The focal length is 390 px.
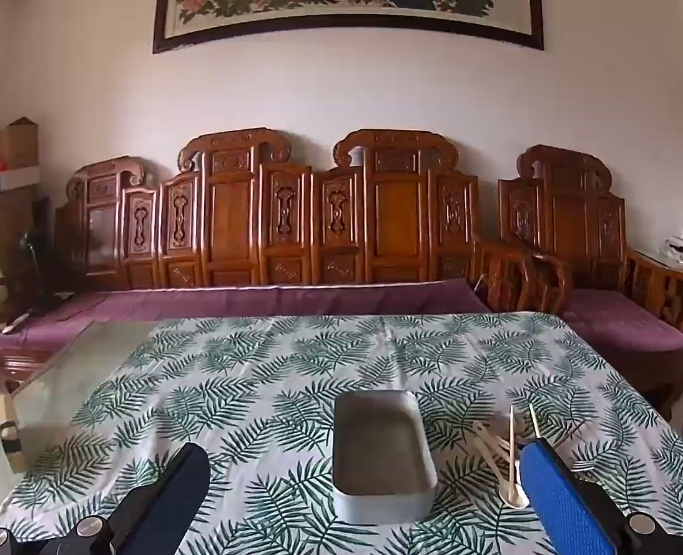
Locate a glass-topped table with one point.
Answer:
[72,374]

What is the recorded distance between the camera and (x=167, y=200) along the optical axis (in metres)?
1.64

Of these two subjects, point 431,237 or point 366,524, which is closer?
point 366,524

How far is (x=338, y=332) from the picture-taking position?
2.924ft

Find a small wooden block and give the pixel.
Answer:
(11, 436)

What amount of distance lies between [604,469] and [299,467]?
0.45 m

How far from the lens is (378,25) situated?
1445mm

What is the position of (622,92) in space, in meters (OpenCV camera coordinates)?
(1.408, -1.045, 1.436)

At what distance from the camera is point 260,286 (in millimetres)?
1621

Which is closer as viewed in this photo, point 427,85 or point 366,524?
point 366,524

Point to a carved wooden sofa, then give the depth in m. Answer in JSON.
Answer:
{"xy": [303, 261], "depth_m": 1.623}

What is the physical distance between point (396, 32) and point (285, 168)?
0.80 m

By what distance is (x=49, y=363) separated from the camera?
75.7cm

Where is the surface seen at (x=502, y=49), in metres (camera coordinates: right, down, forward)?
(0.712, -1.098, 1.449)

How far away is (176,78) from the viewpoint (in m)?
1.54

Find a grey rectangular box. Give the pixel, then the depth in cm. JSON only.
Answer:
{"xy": [383, 458], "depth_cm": 48.9}

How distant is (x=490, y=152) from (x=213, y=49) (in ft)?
4.46

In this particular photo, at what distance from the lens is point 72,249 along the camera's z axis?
5.475ft

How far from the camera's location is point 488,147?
158.0cm

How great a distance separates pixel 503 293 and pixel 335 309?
22.84 inches

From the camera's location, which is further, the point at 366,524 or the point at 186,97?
the point at 186,97
